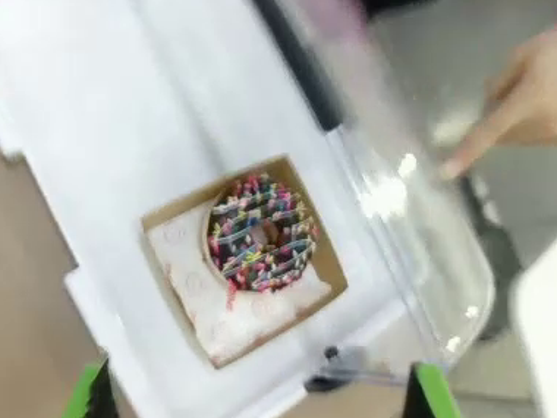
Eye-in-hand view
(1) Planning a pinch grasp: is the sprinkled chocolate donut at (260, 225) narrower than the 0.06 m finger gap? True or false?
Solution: false
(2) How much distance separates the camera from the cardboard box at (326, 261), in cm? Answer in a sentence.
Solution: From the viewpoint of this photo, the cardboard box at (326, 261) is 45 cm away.
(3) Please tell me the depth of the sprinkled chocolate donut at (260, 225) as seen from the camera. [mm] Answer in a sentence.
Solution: From the lens, the sprinkled chocolate donut at (260, 225) is about 425 mm away.
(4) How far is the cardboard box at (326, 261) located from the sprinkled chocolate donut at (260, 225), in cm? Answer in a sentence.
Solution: The actual distance between the cardboard box at (326, 261) and the sprinkled chocolate donut at (260, 225) is close to 7 cm.
